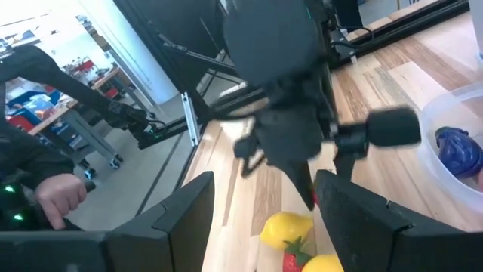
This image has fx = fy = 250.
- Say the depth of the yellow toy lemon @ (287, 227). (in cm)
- Roughly 27.7 cm.
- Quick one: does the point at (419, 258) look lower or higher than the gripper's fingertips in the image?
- Lower.
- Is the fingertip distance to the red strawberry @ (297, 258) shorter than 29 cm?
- Yes.
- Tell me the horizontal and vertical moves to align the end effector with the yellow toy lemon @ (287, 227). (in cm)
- Right 4.1 cm; down 13.6 cm.
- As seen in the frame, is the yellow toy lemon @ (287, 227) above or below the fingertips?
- Below.
